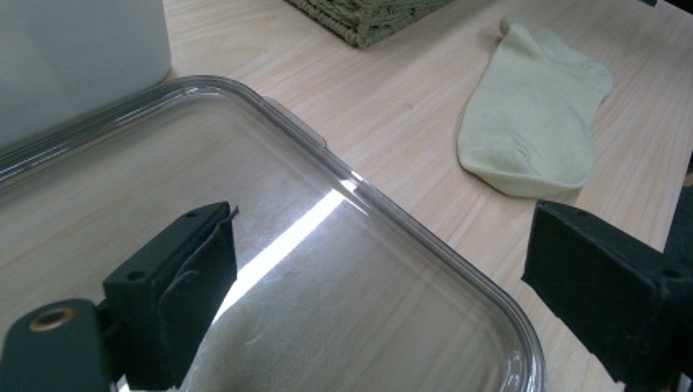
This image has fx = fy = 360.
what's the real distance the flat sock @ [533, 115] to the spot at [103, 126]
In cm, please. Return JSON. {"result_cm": 23.7}
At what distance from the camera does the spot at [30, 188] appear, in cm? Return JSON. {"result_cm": 13.4}
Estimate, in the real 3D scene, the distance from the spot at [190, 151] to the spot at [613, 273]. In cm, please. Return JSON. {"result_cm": 15.5}
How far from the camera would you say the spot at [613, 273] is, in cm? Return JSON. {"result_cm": 6.0}
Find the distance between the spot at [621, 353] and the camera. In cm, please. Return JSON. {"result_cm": 6.0}
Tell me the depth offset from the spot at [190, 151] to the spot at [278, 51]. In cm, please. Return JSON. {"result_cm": 5.2}
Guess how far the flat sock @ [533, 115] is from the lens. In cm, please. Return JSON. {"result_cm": 22.3}
